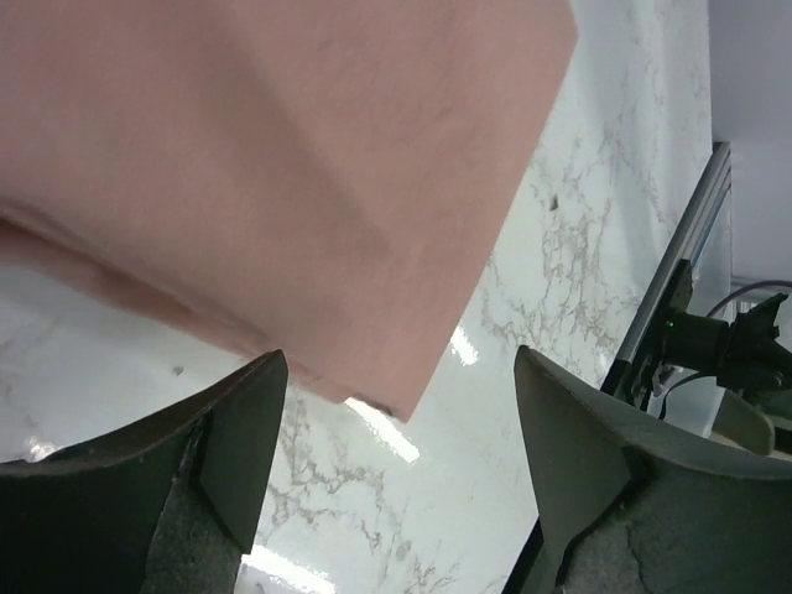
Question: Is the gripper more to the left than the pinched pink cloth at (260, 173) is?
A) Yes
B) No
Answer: B) No

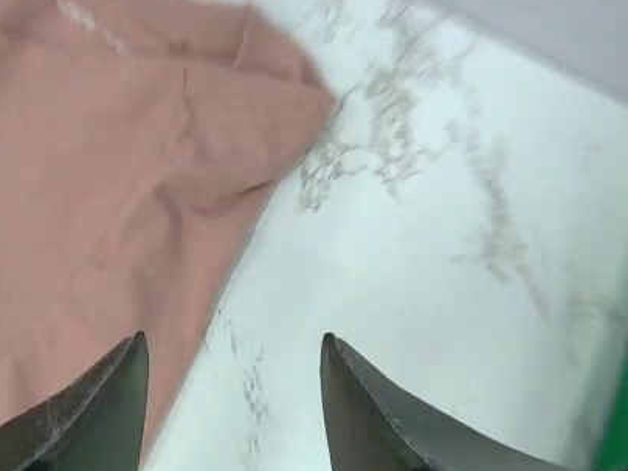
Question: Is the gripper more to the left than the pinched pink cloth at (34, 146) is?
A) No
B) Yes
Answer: A) No

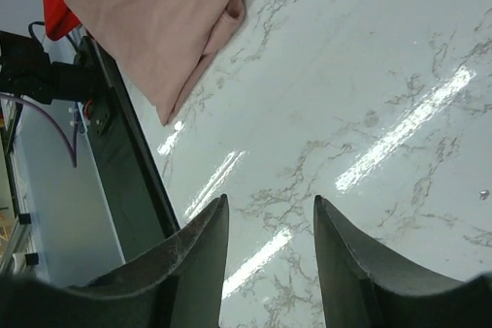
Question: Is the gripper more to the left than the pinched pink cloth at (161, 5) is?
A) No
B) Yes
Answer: A) No

